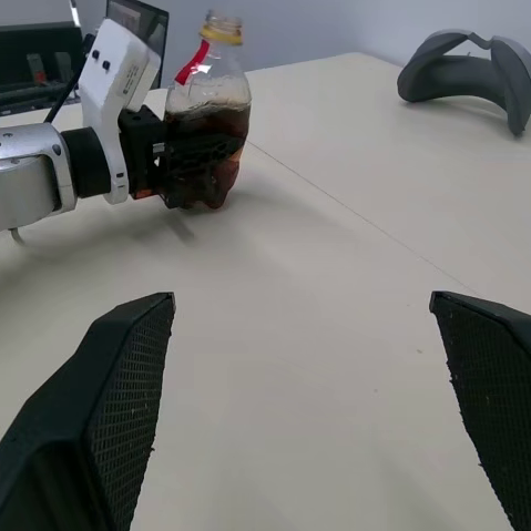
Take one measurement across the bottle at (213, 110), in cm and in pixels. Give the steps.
Physical size ≈ 6.1 cm
Endpoints: (167, 105), (248, 114)
Size in the image = sqrt((248 - 167)^2 + (114 - 105)^2) = 81 px
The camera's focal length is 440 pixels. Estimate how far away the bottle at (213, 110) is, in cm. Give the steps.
Distance = focal length * physical size / size in the image = 440 * 6.1 / 81 = 33.1 cm
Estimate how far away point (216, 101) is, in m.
0.307
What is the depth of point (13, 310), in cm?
28.3
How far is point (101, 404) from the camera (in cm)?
6.1
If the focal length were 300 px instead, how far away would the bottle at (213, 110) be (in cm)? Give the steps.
Distance = focal length * physical size / size in the image = 300 * 6.1 / 81 = 22.6 cm
